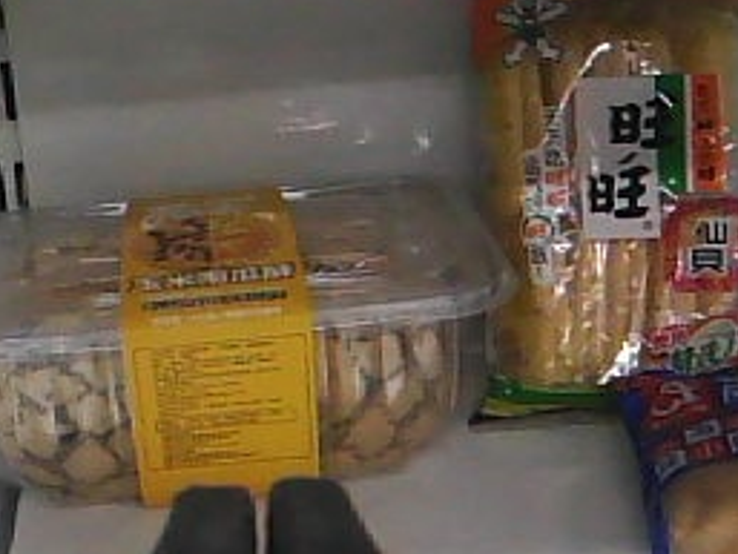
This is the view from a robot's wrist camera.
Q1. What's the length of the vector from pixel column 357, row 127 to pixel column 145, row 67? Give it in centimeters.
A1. 10.5 cm

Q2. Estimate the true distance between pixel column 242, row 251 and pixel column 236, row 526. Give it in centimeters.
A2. 48.9 cm

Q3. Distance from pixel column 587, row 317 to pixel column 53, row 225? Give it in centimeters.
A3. 24.3 cm

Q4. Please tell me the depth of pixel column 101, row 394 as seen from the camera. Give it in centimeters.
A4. 54.8 cm

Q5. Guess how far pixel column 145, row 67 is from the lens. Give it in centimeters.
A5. 65.3 cm

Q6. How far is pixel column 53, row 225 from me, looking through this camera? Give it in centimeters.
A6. 64.4 cm

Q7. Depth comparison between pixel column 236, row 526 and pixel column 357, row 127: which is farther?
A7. pixel column 357, row 127

